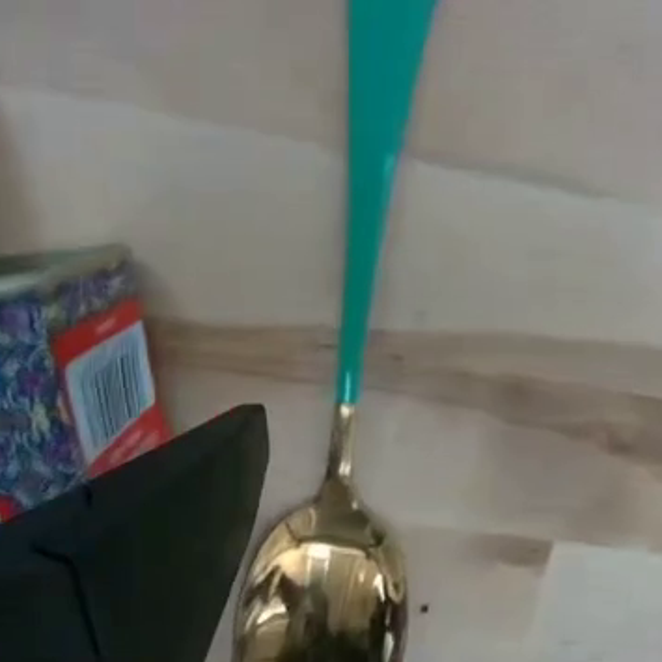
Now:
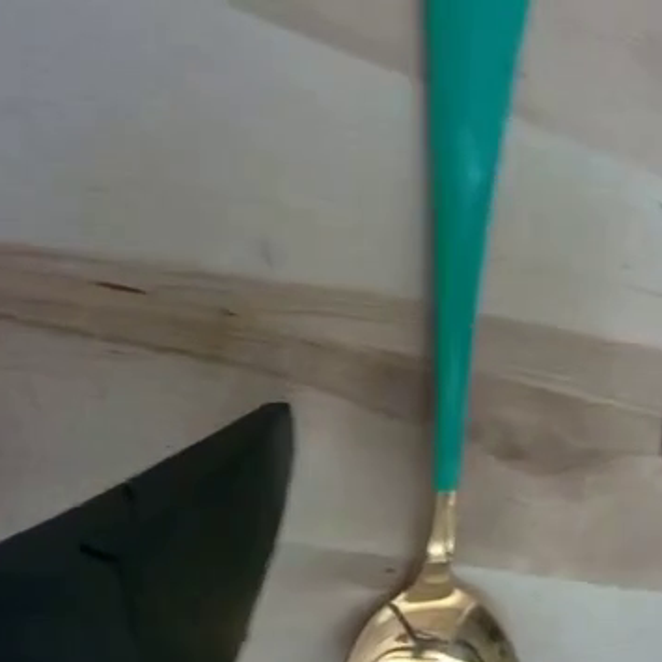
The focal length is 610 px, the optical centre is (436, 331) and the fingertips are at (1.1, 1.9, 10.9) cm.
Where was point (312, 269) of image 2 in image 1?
[455, 322]
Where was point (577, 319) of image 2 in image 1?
[652, 336]
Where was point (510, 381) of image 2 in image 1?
[609, 389]
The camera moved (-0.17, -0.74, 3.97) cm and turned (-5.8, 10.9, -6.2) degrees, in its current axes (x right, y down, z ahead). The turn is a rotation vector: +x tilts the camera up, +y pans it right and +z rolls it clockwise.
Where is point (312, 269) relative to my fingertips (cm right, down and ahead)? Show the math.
Match in image 1: (455, 322)
Lens distortion: small
With the camera's turn undone = (455, 322) rotated by (5.8, -10.9, 6.2) degrees = (342, 255)
Disparity in x = 342 - 312 = 30 px
Pixels from centre = 342 - 436 = -94 px
Depth = (focal length * move right - pixels from centre * move ahead) / disparity = (610 * (-0.17) - (-94) * 3.97) / 30 = (-103.7 - (-373.18)) / 30 = 269.48 / 30 = 9.0 cm
Right of the camera = (x - centre x) * depth / focal length = (312 - 436) * 9.0 / 610 = -1.8 cm
Down from the camera = (y - centre y) * depth / focal length = (269 - 331) * 9.0 / 610 = -0.9 cm
Offset = (right, down, depth) - fingertips = (-1.8, -0.9, 9.0) - (1.1, 1.9, 10.9) = (-2.9, -2.8, -1.9) cm
Between the fingers? no
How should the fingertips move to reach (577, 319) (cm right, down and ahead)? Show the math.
Match in image 1: (652, 336)
Lens distortion: small
With the camera's turn undone = (652, 336) rotated by (5.8, -10.9, 6.2) degrees = (530, 291)
Disparity in x = 530 - 577 = -47 px
Pixels from centre = 530 - 436 = 94 px
Depth = (focal length * move right - pixels from centre * move ahead) / disparity = (610 * (-0.17) - 94 * 3.97) / (-47) = (-103.7 - 373.18) / (-47) = -476.88 / (-47) = 10.1 cm
Right of the camera = (x - centre x) * depth / focal length = (577 - 436) * 10.1 / 610 = 2.3 cm
Down from the camera = (y - centre y) * depth / focal length = (319 - 331) * 10.1 / 610 = -0.2 cm
Offset = (right, down, depth) - fingertips = (2.3, -0.2, 10.1) - (1.1, 1.9, 10.9) = (1.2, -2.1, -0.8) cm
Between the fingers? no
